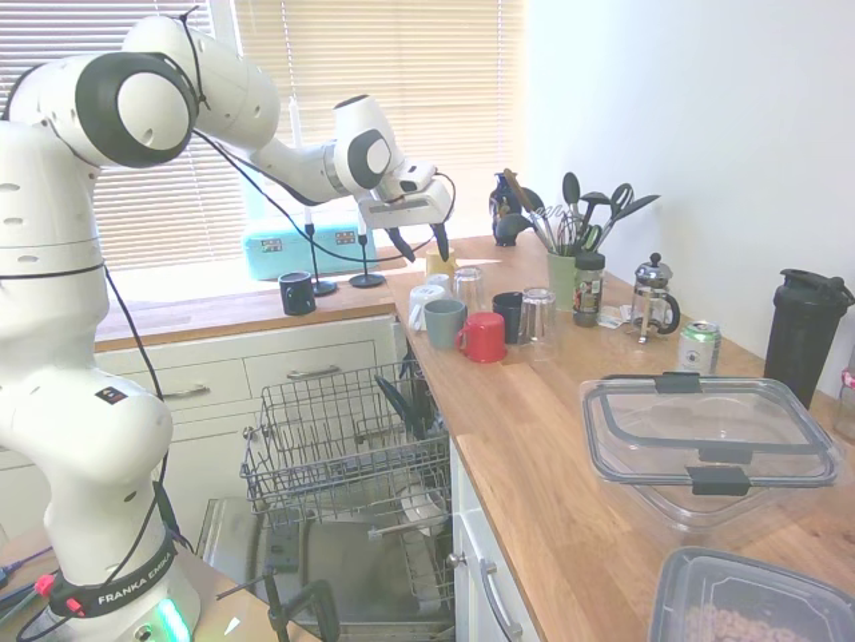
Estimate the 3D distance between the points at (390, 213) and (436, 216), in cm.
10.0
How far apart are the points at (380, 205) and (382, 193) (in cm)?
6.6
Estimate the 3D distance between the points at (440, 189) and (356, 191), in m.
0.17
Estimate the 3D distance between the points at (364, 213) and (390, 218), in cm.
6.1
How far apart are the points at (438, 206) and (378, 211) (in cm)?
14.3
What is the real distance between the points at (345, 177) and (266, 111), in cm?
19.8
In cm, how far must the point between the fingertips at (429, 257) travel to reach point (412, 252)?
4.2
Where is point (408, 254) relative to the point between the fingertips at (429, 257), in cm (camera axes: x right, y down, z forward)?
-4.5, -0.6, 0.5
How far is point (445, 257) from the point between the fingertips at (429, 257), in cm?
4.9
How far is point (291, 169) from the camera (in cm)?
87.0
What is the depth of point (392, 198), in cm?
97.8
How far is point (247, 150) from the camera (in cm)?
71.9
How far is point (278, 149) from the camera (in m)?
0.84
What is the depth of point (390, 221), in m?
1.04
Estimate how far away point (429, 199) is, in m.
0.95
